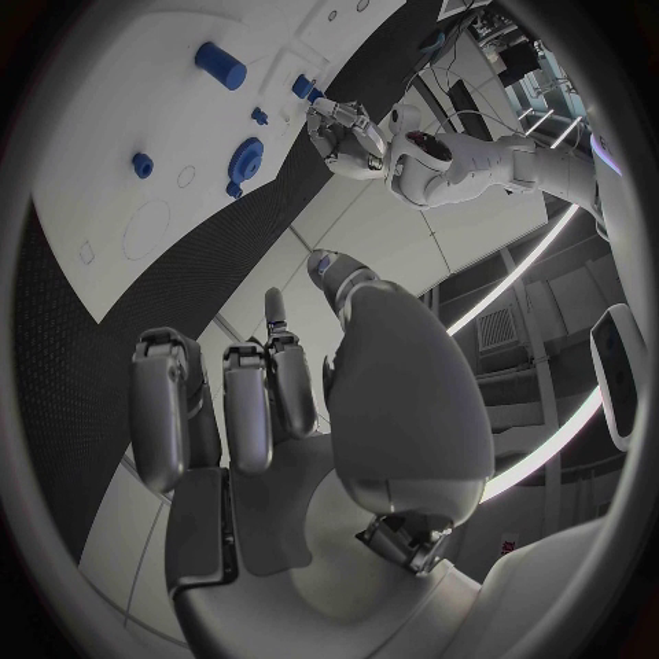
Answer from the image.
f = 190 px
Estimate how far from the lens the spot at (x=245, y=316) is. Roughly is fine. roughly 115 cm
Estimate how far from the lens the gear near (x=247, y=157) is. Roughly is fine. roughly 20 cm
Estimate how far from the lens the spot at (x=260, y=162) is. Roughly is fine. roughly 23 cm
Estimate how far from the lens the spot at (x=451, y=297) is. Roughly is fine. roughly 307 cm
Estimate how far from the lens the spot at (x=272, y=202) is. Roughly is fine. roughly 50 cm
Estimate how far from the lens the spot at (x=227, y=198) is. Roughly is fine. roughly 26 cm
